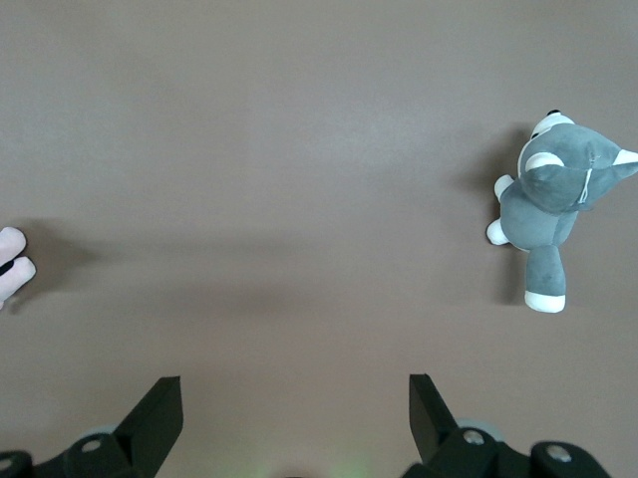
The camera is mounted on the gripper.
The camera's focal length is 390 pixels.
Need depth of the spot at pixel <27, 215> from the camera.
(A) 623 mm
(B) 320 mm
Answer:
(A) 623 mm
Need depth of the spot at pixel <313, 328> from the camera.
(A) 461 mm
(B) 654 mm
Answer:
(B) 654 mm
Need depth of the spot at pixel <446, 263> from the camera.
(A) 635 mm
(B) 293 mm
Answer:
(A) 635 mm
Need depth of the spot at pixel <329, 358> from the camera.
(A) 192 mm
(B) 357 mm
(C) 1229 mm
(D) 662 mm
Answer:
(D) 662 mm
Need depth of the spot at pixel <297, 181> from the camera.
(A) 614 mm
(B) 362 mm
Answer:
(A) 614 mm
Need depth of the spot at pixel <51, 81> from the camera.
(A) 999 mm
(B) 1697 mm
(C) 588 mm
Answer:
(C) 588 mm
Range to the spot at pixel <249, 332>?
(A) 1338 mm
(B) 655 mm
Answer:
(B) 655 mm
